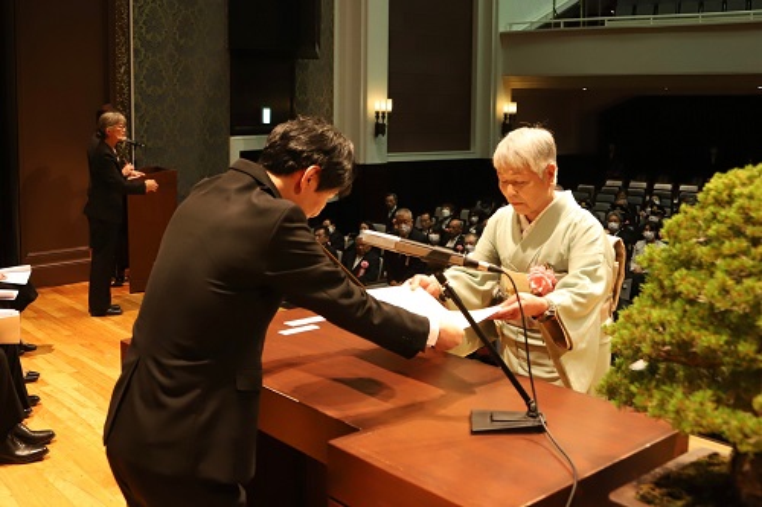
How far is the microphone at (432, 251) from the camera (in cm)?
220.1
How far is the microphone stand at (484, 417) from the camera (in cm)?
216.8
